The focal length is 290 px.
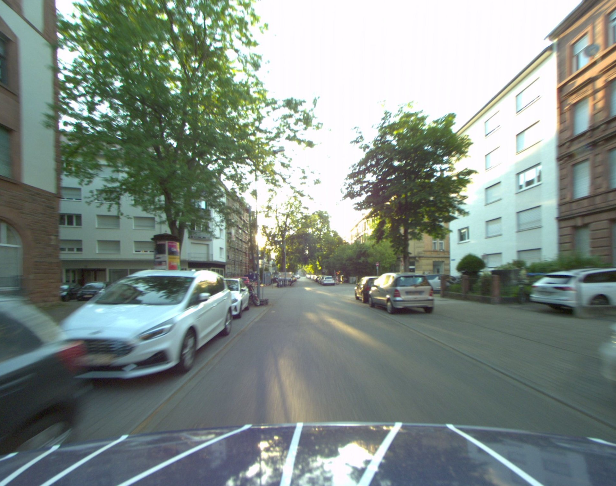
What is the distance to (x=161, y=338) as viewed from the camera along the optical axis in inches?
157

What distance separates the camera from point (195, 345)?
4.78m

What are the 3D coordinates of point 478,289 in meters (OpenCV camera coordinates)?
(9.19, 2.63, 15.85)

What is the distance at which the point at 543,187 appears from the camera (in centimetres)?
1951

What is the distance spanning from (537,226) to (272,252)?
34266 mm

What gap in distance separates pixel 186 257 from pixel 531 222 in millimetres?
32327

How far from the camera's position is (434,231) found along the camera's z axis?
16.1 meters

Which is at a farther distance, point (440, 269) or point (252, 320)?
point (440, 269)

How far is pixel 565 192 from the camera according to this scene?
704 inches

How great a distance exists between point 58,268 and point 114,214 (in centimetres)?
2100

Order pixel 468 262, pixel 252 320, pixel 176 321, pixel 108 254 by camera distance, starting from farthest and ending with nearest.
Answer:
pixel 108 254
pixel 468 262
pixel 252 320
pixel 176 321

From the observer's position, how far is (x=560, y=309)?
9765 millimetres

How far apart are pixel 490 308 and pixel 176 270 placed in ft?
54.3

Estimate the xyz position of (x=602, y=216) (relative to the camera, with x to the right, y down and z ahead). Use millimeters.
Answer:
(14924, -1210, 15540)

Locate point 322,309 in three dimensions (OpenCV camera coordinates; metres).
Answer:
(0.66, 3.23, 13.62)

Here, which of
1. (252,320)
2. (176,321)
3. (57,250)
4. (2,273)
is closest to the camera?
(176,321)

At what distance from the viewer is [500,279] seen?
51.7ft

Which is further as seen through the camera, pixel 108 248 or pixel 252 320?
pixel 108 248

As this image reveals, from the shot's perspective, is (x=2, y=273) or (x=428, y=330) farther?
(x=2, y=273)

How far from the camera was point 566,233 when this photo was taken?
1749 centimetres

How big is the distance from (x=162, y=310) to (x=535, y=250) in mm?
23171

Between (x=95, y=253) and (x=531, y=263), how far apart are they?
3933cm

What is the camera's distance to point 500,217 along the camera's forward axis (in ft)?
76.8
